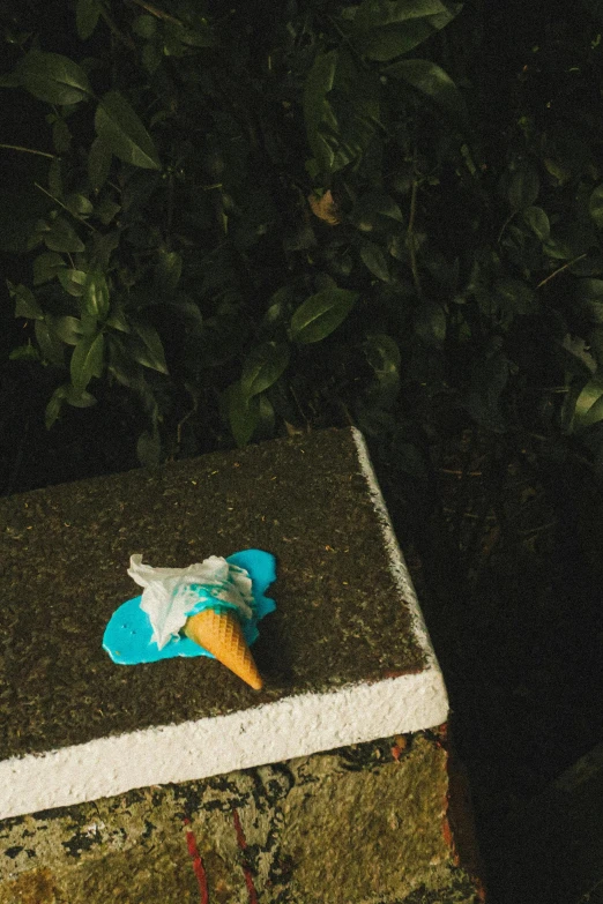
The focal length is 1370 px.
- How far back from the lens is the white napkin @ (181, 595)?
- I'd say 141.7 cm.
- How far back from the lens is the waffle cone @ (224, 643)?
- I'd say 135.4 cm.
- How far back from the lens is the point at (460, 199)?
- I'd say 192.8 cm.
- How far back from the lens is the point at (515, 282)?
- I'd say 183.6 cm.
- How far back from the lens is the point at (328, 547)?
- I'd say 152.2 cm.
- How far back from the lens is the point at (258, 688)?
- I'd say 134.4 cm.
